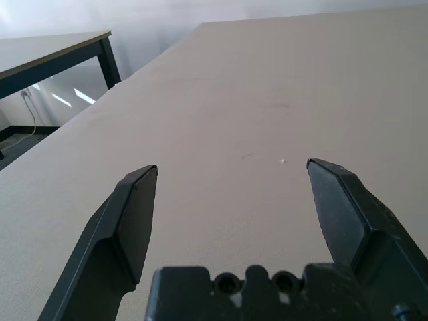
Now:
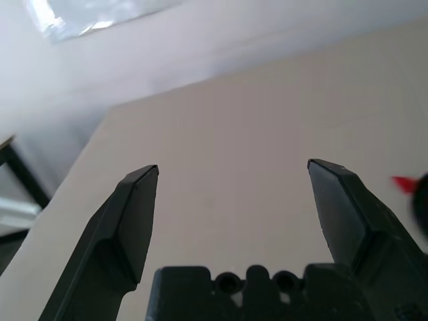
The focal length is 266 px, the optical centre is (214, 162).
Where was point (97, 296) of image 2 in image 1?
on the gripper
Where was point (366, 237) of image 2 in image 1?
on the gripper
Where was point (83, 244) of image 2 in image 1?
on the gripper
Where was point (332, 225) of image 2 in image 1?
on the gripper
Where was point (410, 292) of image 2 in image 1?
on the gripper
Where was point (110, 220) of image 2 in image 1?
on the gripper
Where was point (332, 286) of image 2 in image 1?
on the gripper
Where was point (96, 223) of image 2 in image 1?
on the gripper
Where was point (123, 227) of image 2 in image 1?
on the gripper
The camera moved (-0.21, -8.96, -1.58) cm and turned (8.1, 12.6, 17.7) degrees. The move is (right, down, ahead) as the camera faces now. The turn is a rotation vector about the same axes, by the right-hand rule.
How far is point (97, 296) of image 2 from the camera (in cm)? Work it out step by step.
In image 1: it moves with the camera, so can't triangulate
Depth ≈ 7.2 cm
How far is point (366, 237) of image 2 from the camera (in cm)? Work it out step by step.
In image 1: it moves with the camera, so can't triangulate
Depth ≈ 7.5 cm
